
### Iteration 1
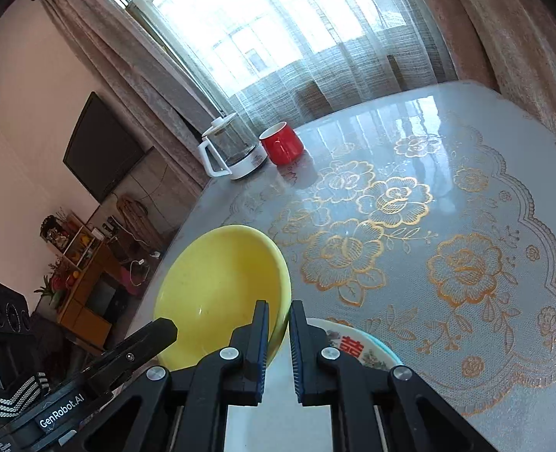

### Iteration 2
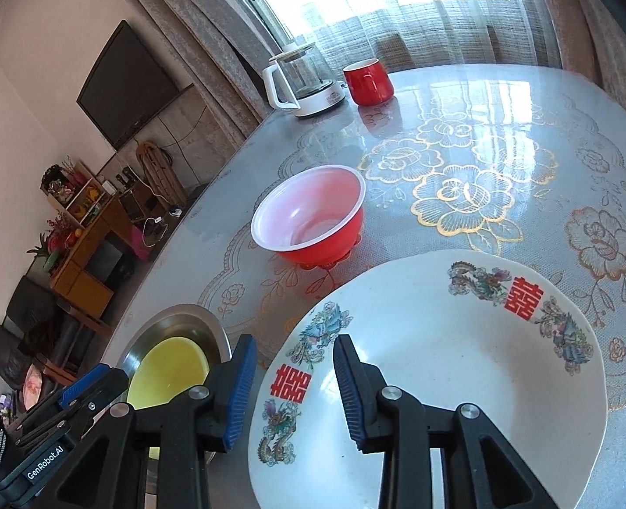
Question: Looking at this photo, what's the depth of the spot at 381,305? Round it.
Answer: Roughly 6 inches from the viewpoint.

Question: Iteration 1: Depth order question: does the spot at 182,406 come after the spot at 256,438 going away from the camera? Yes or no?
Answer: no

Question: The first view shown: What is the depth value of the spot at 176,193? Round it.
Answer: Roughly 61 inches from the viewpoint.

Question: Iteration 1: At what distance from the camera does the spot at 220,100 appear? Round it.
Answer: Depth: 39 inches.

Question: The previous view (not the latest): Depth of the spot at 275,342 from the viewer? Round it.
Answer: About 4 inches from the camera.

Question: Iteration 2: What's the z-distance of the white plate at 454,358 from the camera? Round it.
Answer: Roughly 5 inches.

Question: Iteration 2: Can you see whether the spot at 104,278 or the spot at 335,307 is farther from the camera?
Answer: The spot at 104,278 sits farther back.

